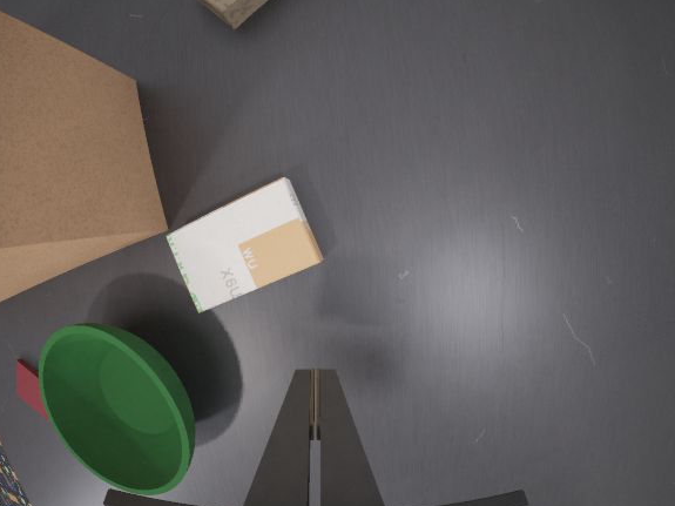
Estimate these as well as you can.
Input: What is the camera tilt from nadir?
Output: 7 deg
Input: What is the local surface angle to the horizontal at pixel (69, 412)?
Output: 69 deg
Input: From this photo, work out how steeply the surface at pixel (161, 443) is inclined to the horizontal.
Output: 45 deg
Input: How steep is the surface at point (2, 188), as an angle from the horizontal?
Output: 90 deg
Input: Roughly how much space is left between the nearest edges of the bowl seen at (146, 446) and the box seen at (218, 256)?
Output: 0.028 m
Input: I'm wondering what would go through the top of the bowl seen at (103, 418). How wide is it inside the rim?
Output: 0.089 m
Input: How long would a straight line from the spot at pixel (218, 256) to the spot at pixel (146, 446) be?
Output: 0.125 m
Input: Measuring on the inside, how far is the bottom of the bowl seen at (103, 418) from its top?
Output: 0.032 m
